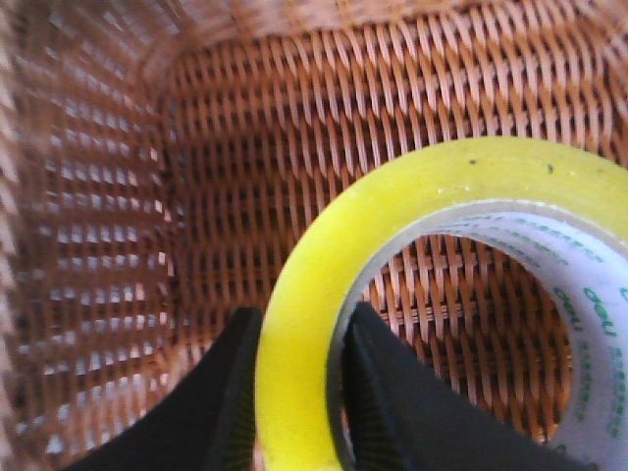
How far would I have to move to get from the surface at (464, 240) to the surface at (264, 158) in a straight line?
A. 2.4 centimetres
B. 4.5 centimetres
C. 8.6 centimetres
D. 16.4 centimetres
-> C.
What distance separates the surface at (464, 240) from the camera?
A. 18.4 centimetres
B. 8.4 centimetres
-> A.
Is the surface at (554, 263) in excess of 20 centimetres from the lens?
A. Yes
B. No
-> B.
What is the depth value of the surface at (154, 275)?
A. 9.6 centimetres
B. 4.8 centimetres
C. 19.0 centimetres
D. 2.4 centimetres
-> C.
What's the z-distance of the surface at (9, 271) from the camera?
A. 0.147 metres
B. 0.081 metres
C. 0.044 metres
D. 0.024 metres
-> A.
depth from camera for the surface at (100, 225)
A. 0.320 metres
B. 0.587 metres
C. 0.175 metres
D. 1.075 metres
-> C.
